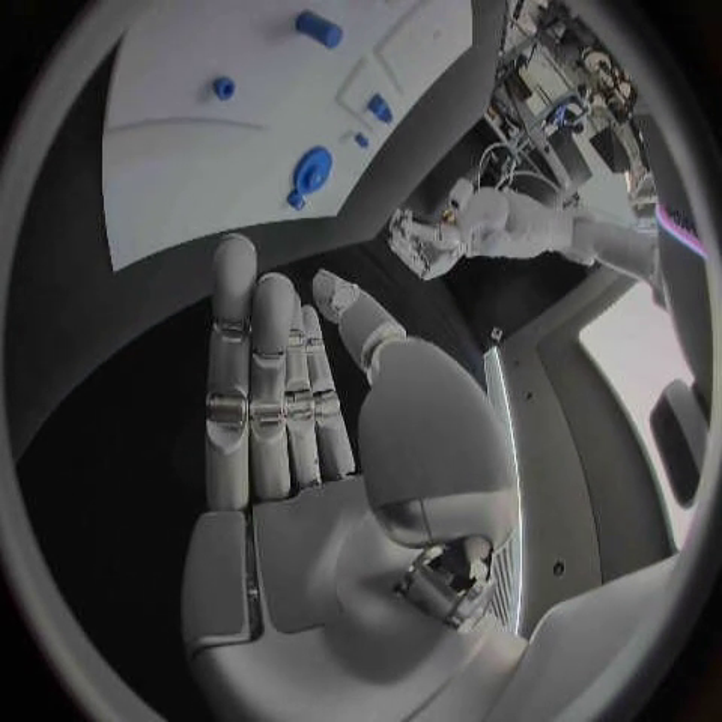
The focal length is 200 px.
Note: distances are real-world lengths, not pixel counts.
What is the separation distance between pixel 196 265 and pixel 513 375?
9.754 ft

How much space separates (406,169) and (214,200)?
0.514m

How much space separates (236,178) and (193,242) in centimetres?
7.7

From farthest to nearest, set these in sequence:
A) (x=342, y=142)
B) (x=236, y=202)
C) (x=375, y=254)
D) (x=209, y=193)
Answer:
(x=375, y=254)
(x=342, y=142)
(x=236, y=202)
(x=209, y=193)

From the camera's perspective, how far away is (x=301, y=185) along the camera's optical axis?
231 millimetres

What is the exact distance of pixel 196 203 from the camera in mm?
140

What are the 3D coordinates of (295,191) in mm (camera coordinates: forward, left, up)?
(242, 84, 191)

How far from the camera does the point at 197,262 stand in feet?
0.654

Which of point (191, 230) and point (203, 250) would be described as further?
point (203, 250)

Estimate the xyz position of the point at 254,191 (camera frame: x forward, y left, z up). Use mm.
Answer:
(192, 119, 160)

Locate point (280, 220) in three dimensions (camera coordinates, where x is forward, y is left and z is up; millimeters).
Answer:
(276, 116, 175)

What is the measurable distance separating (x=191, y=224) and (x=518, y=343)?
10.931ft

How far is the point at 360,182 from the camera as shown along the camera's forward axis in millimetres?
368

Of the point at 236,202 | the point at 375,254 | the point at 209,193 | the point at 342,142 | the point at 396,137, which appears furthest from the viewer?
the point at 375,254

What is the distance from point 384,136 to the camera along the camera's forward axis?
27.5 cm

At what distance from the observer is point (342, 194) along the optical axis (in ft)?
1.155

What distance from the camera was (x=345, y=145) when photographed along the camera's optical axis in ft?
0.773

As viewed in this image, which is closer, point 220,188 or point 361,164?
point 220,188

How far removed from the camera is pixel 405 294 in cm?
161.0

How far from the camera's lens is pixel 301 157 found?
0.202 m

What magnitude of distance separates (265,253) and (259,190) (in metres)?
0.126

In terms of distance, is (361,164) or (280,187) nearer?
(280,187)

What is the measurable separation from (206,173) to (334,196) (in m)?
0.259
